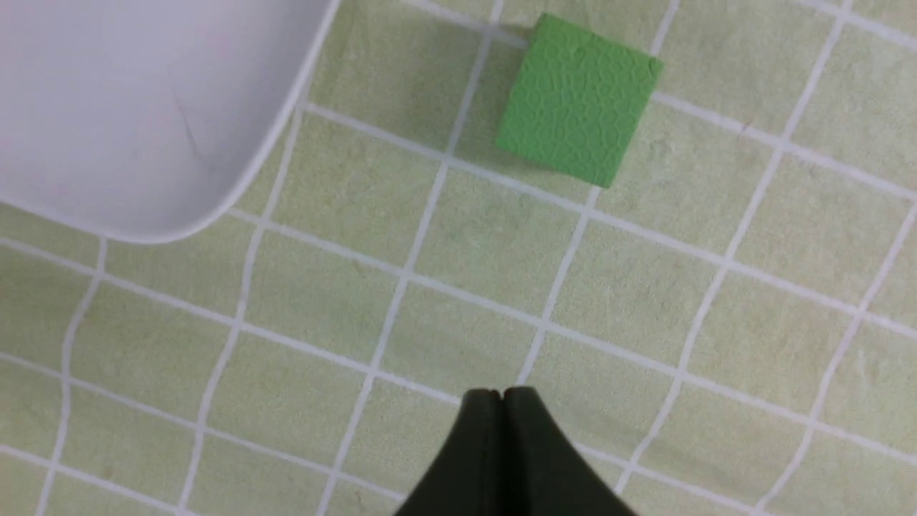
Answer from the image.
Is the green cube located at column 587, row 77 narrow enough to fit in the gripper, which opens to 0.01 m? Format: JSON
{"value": false}
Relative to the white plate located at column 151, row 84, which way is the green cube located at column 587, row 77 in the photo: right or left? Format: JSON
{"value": "right"}
